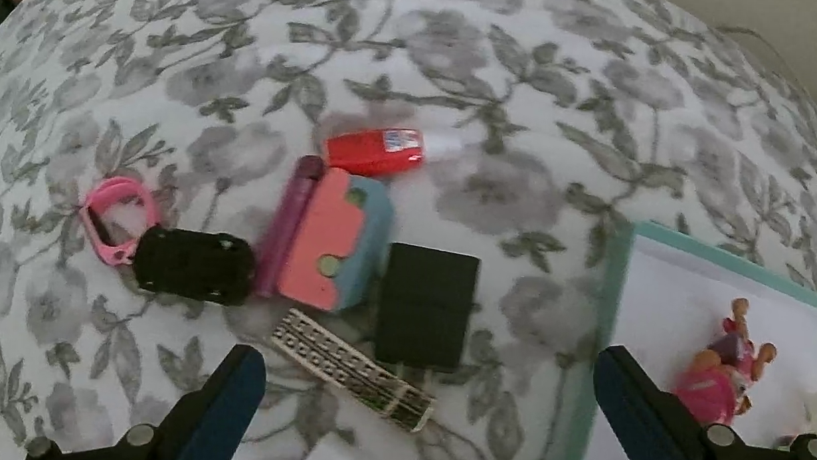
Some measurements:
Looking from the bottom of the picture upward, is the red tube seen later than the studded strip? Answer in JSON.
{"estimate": "yes"}

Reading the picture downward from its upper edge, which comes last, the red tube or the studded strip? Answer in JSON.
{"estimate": "the studded strip"}

